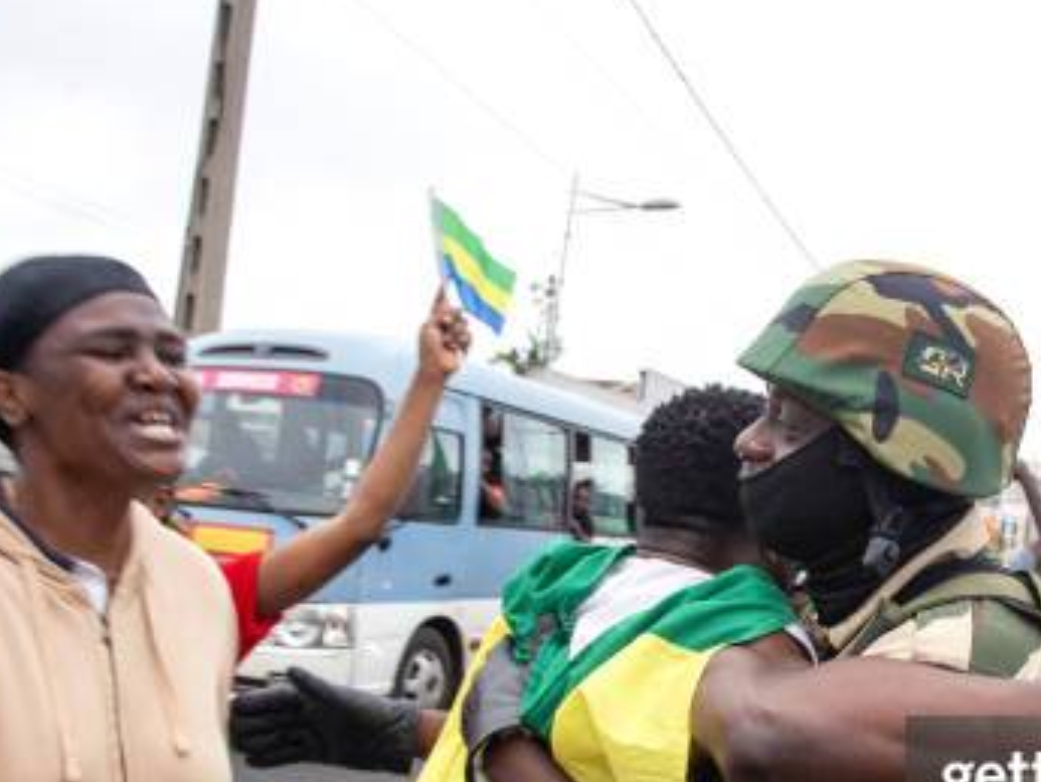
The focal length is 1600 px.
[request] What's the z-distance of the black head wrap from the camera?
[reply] ~164 centimeters.
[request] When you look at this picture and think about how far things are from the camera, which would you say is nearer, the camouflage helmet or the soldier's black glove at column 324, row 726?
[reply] The camouflage helmet.
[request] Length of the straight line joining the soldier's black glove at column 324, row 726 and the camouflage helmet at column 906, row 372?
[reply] ~92 centimeters.
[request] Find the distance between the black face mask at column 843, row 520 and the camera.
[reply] ~145 centimeters.
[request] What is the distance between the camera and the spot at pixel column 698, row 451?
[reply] ~178 centimeters.
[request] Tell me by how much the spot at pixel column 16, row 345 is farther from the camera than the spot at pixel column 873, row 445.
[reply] ~25 centimeters.
